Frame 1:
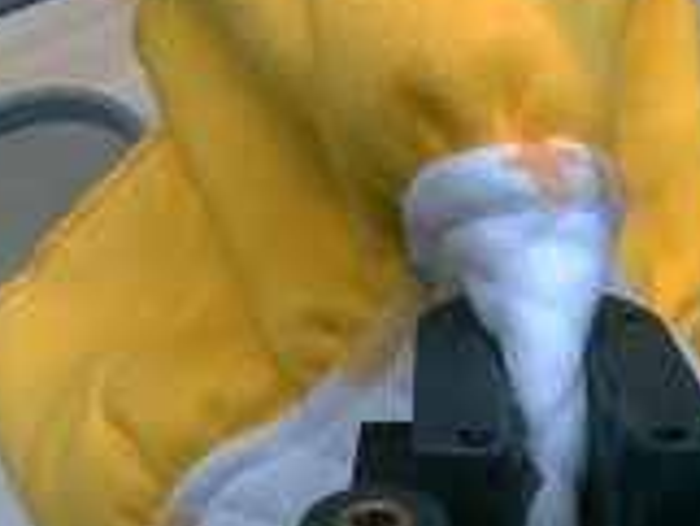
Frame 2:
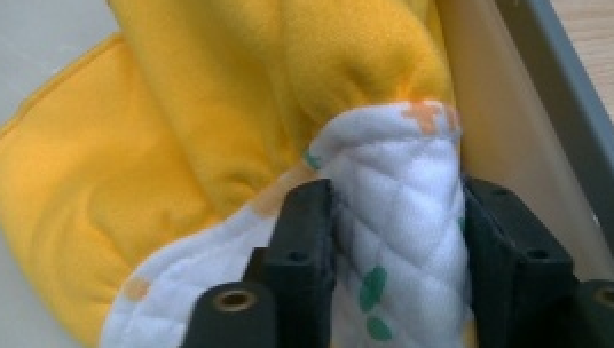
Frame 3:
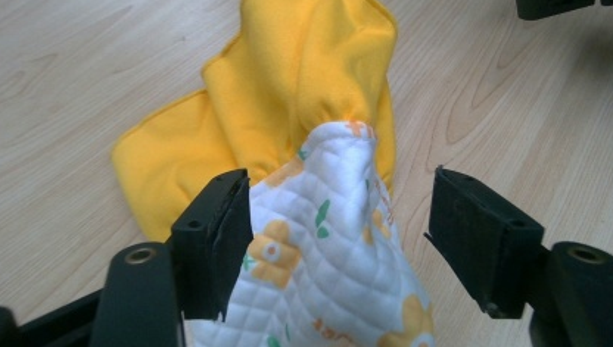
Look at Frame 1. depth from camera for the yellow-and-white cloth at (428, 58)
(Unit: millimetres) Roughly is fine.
~94 mm

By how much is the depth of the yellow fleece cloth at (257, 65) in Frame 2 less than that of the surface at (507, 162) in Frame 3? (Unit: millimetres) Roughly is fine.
109 mm

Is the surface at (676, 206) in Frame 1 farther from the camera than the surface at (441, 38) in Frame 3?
Nope

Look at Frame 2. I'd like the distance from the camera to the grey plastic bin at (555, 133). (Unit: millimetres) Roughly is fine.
~101 mm

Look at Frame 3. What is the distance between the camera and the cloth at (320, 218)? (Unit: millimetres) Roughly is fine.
~99 mm

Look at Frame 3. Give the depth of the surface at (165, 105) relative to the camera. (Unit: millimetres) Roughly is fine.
~222 mm

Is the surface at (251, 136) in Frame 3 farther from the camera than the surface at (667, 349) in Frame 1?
Yep

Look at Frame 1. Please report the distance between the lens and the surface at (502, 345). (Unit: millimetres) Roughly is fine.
~93 mm

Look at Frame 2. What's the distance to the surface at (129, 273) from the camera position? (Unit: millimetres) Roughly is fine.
~137 mm

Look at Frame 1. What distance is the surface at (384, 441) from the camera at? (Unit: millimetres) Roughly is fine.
~94 mm

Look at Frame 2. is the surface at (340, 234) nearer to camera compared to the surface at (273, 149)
Yep

